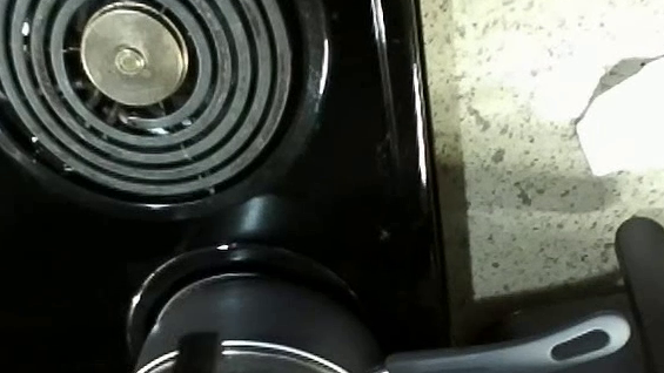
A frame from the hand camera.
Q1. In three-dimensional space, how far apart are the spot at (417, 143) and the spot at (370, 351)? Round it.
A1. 5 in

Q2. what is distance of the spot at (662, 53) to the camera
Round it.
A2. 22 in

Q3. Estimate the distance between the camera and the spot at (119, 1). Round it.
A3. 20 in

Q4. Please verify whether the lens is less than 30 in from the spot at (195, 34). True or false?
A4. True

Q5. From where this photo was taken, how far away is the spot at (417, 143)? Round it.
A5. 21 in

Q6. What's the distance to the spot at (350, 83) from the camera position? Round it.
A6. 20 in

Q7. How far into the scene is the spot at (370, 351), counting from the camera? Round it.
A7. 22 in

